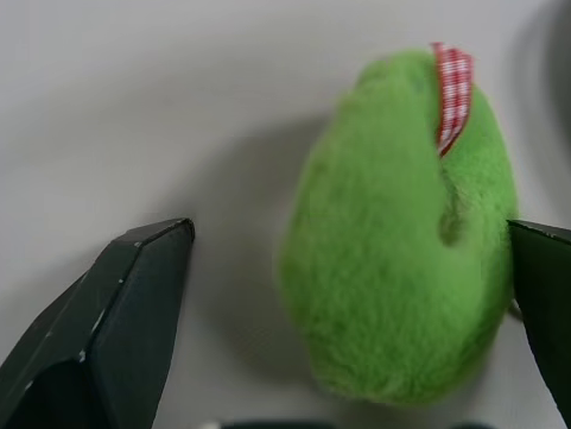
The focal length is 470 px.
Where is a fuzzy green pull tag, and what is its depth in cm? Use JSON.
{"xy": [400, 229], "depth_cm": 7.2}
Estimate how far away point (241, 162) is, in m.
0.11
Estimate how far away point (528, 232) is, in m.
0.09
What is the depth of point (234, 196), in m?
0.11
